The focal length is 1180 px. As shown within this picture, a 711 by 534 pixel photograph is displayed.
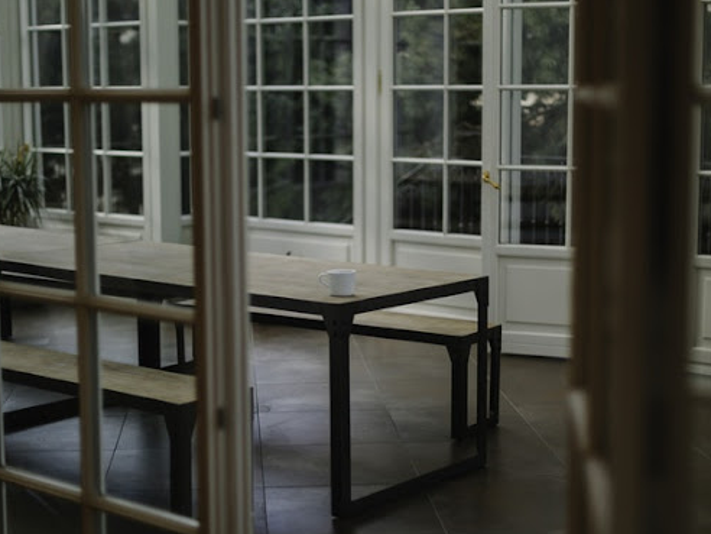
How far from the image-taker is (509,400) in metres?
5.97

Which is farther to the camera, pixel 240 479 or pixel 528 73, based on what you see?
pixel 528 73

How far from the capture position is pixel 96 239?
2.62m

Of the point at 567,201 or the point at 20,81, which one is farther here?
the point at 567,201

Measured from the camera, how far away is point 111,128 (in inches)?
105

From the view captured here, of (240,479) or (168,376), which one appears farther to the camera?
(168,376)

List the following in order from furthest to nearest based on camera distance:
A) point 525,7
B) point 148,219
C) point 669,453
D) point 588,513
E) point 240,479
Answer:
point 525,7 > point 148,219 > point 240,479 > point 588,513 > point 669,453

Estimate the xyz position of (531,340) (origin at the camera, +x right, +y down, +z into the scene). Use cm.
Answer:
(104, 43, 698)

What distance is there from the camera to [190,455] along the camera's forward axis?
2.88 m

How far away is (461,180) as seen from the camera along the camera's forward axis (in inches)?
293

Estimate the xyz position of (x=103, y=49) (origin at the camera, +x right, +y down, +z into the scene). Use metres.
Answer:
(-0.56, -0.48, 2.60)

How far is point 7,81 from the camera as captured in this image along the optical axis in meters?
2.83

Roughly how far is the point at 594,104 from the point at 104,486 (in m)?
1.51

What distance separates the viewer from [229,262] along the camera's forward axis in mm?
2388

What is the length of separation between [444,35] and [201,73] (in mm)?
5229

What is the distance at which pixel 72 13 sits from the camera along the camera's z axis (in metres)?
2.53

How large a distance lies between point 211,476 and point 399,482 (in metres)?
2.35

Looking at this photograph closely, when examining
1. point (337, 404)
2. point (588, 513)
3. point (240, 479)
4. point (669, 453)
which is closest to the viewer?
point (669, 453)

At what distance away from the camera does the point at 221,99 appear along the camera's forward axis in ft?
7.68

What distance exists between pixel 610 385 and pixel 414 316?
4087mm

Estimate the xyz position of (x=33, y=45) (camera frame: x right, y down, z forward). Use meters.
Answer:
(-0.76, -0.52, 2.78)

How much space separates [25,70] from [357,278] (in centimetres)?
232

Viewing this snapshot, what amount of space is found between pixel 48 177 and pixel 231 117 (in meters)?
0.65
